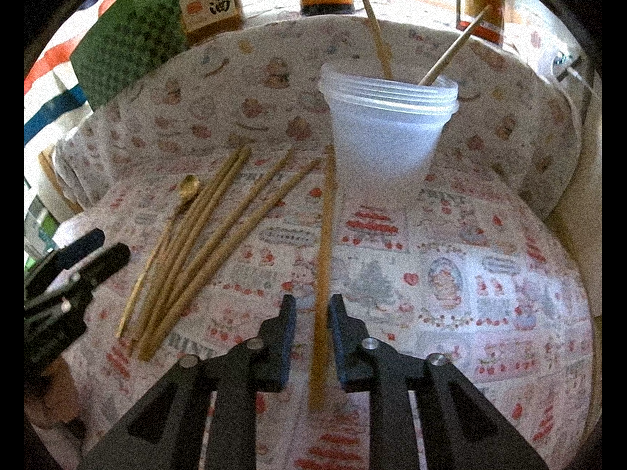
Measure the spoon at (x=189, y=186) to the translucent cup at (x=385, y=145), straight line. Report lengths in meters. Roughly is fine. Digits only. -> 0.18
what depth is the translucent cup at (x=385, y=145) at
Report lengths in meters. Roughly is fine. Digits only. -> 0.12
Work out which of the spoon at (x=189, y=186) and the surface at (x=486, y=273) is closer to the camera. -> surface at (x=486, y=273)
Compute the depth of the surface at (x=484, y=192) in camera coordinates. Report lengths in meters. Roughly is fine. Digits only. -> 0.18
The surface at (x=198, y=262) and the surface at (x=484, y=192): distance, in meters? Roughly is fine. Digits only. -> 0.28
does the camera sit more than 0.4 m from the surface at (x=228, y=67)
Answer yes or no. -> no
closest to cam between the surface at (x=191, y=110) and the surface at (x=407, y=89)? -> surface at (x=407, y=89)
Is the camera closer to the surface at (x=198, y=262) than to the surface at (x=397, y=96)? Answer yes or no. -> no
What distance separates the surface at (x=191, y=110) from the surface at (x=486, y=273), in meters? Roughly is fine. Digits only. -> 0.34
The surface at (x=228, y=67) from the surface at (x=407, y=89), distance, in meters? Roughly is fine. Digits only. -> 0.19
